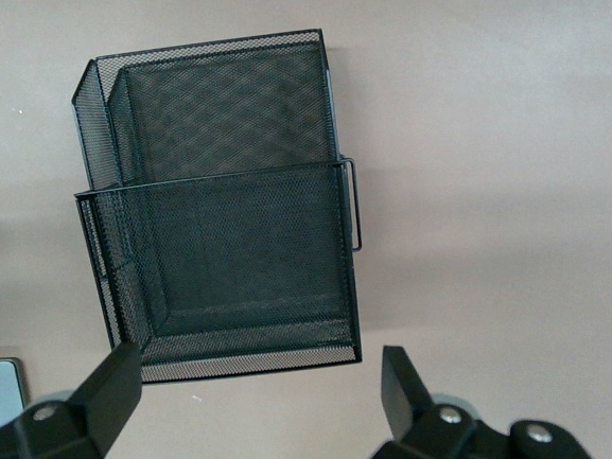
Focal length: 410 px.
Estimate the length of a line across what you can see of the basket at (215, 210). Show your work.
Real size ~ 37.4 cm
Opposite edges: (198, 44), (238, 374)
Apparent size = sqrt((238 - 198)**2 + (374 - 44)**2) = 332 px
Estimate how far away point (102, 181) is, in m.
0.42
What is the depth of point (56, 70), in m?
0.50
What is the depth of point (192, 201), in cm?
52.0
